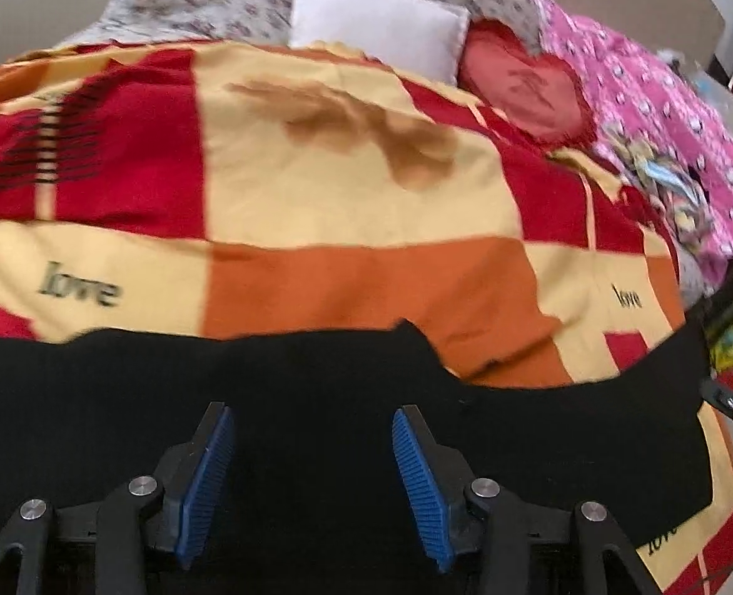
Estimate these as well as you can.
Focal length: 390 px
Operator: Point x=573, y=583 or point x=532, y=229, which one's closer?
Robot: Point x=573, y=583.
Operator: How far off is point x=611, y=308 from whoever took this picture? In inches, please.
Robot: 13.7 inches.
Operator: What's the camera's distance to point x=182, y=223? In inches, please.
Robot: 8.9 inches.
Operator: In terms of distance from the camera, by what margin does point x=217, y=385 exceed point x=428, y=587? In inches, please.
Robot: 1.3 inches.
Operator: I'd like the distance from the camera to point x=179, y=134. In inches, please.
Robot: 9.4 inches.
